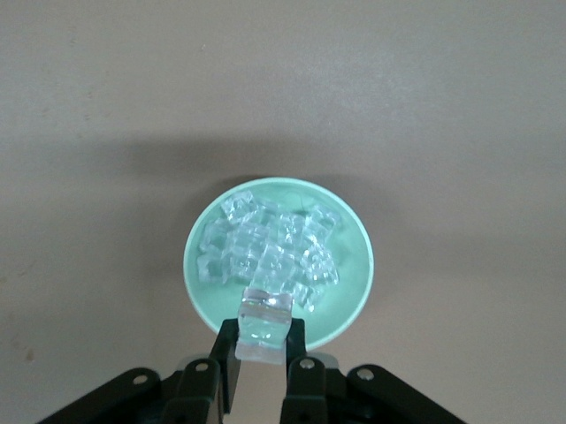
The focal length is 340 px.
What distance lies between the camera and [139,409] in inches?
4.01

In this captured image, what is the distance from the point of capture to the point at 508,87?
263 millimetres

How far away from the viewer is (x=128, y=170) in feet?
0.910

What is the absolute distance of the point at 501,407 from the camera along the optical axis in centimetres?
34.3

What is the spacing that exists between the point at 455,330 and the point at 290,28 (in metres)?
0.301

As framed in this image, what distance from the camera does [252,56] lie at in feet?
0.840

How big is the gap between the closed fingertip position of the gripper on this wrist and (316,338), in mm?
112

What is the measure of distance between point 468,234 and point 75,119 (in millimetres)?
337

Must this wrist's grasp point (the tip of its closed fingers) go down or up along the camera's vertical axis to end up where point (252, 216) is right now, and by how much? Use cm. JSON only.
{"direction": "up", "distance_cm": 5.7}

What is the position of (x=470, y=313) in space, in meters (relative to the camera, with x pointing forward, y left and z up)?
(0.315, -0.172, -0.093)

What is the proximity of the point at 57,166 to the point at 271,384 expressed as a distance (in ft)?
0.901

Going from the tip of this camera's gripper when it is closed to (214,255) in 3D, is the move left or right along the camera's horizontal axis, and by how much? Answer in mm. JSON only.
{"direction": "left", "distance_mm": 45}

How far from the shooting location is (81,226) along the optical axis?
28.9 centimetres

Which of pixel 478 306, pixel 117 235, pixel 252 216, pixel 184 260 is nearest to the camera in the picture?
pixel 184 260

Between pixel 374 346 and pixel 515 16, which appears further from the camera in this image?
pixel 374 346

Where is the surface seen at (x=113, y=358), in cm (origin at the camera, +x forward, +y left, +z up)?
(32.4, 16.3, -13.8)

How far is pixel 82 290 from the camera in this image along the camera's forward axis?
305 millimetres

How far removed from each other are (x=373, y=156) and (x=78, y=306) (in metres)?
0.293

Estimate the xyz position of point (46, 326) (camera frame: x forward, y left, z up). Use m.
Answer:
(0.314, 0.221, -0.105)

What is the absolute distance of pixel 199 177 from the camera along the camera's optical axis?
0.918 feet

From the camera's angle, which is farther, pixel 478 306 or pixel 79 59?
pixel 478 306

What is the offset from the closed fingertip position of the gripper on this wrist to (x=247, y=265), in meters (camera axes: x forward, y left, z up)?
(0.113, 0.020, 0.018)

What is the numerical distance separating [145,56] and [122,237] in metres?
0.147

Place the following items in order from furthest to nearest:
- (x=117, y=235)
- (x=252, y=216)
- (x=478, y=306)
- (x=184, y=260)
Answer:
(x=478, y=306) → (x=117, y=235) → (x=252, y=216) → (x=184, y=260)

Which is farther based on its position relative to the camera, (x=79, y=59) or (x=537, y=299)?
(x=537, y=299)

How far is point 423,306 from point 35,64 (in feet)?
1.236

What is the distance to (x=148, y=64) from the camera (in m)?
0.257
